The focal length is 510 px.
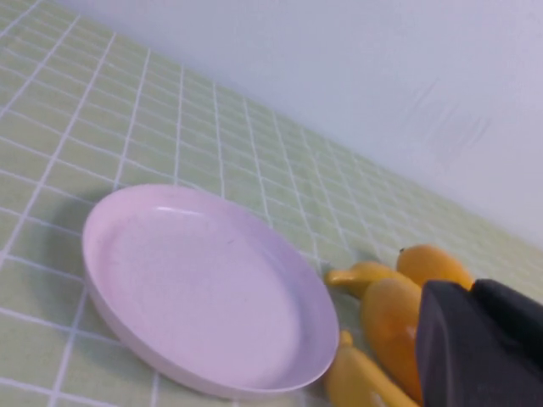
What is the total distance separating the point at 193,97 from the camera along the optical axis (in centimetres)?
64.4

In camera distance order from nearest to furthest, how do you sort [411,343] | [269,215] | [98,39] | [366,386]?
[366,386] → [411,343] → [269,215] → [98,39]

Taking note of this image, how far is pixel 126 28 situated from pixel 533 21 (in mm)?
533

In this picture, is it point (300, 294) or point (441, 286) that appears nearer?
point (441, 286)

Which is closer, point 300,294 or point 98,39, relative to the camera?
point 300,294

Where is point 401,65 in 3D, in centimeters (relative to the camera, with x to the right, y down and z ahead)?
(18.2, -19.8, 70.4)

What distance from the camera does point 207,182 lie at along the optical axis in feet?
1.570

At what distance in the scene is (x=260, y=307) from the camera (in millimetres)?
357

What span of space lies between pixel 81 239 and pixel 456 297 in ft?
0.788

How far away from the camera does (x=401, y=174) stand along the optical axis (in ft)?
2.642

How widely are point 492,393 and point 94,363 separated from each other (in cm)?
23.3

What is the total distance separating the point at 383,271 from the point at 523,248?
0.532m

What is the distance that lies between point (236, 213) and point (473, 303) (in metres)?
0.328

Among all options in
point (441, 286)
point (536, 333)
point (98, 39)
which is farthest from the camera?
point (98, 39)

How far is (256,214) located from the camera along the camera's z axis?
0.478 meters

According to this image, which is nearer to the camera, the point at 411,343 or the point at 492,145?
the point at 411,343

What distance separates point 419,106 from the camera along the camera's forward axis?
74.3cm

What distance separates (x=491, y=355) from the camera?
7.6cm

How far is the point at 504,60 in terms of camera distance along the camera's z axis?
70.4 centimetres

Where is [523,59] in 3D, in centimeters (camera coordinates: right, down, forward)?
(34.7, -20.5, 70.4)

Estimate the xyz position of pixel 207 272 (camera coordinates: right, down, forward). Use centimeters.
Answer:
(-4.3, 4.4, 35.9)

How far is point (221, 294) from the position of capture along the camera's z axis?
0.347 metres

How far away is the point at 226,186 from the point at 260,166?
0.297 ft
